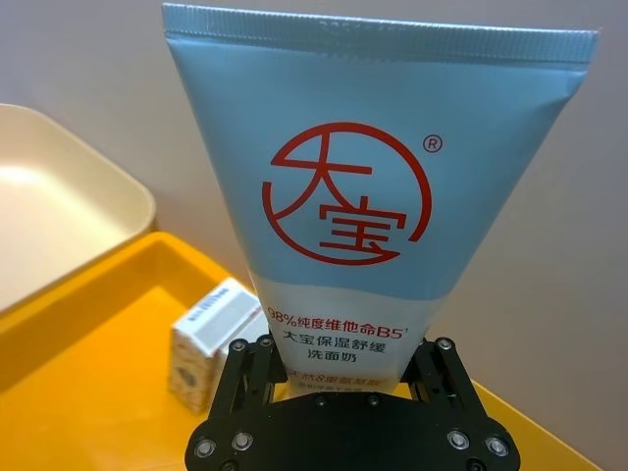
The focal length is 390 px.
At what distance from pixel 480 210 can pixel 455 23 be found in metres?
0.144

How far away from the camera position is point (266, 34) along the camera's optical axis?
0.069 meters

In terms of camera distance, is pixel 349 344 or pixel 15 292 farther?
pixel 15 292

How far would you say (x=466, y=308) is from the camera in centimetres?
25.8

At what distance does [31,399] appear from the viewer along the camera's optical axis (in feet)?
0.956

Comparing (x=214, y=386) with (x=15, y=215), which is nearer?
(x=214, y=386)

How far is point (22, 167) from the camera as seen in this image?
1.457ft

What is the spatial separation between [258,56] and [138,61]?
0.955 feet

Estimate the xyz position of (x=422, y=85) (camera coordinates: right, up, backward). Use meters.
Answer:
(0.019, 0.027, -0.068)

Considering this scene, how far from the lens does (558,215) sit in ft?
0.660

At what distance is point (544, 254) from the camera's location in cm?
21.4

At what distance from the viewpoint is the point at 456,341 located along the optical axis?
0.902 feet

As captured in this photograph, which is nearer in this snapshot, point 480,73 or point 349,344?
point 480,73

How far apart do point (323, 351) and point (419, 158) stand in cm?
7.3

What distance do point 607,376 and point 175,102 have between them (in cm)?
35.5

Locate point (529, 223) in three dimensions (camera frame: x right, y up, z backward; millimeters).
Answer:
(118, 7, -211)

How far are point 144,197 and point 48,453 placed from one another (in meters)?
0.220

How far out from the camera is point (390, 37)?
0.213 feet

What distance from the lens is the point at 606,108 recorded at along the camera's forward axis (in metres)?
0.170

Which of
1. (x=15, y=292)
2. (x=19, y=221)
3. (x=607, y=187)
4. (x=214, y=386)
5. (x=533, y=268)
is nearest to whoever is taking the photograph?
(x=607, y=187)

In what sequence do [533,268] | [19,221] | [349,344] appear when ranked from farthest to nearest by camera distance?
[19,221] → [533,268] → [349,344]

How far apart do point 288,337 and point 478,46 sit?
9.4cm

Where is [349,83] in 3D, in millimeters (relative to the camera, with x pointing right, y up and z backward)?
(6, 28, -71)
